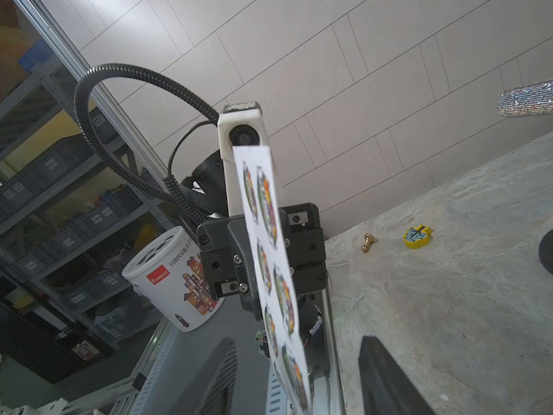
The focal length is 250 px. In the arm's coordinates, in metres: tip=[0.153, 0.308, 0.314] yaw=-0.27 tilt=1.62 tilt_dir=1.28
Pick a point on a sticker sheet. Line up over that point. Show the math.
Sticker sheet: pixel (272, 259)
Going straight down, the gripper lands at: (298, 348)
Gap right in the image ≈ 0.004 m
Gap up in the image ≈ 0.011 m
Image right, in the arm's axes = (cos(yaw), sin(yaw)) = (cos(-0.27), sin(-0.27)) = (0.964, -0.267)
Image up, in the arm's axes = (-sin(yaw), cos(yaw)) = (0.267, 0.964)
Move = gap right × image right + gap up × image up = 0.004 × (0.964, -0.267) + 0.011 × (0.267, 0.964) = (0.007, 0.010) m
Goal = tip + move = (0.153, 0.308) + (0.007, 0.010) = (0.160, 0.318) m
Length of the move = √(0.007² + 0.010²) = 0.012 m
Lined up already (within 0.02 m)? 0.012 < 0.02, so yes
